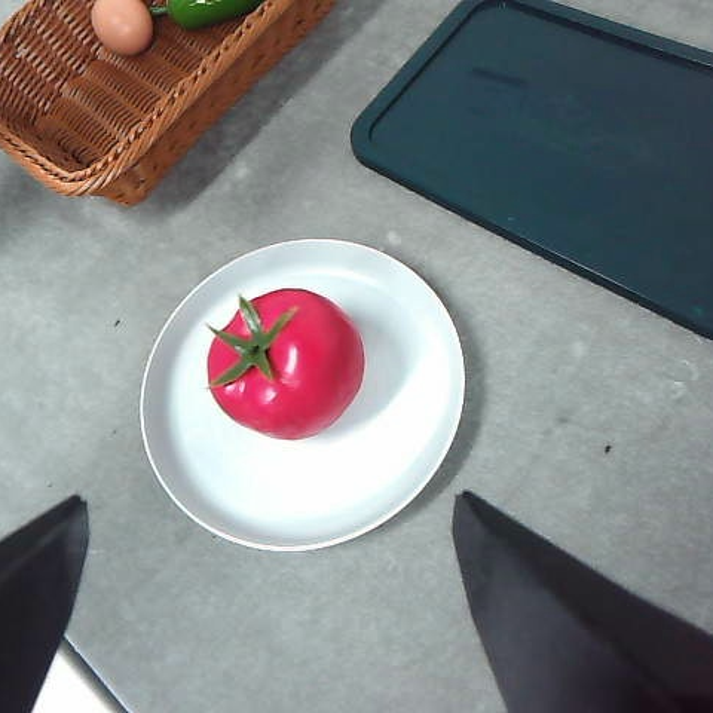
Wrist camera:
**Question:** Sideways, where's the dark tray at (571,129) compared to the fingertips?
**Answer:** right: 18.1 centimeters

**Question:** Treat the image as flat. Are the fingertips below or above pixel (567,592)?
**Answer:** above

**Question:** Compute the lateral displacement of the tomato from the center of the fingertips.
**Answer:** right: 0.7 centimeters

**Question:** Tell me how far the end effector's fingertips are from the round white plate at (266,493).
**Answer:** 24.9 centimeters

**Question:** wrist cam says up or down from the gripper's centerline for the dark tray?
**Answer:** up

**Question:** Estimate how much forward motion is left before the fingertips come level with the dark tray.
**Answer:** 32.2 centimeters

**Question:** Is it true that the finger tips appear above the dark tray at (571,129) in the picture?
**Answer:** no

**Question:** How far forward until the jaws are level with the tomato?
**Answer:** 20.2 centimeters

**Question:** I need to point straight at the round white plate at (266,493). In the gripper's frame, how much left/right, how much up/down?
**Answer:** left: 0.2 centimeters and down: 13.3 centimeters

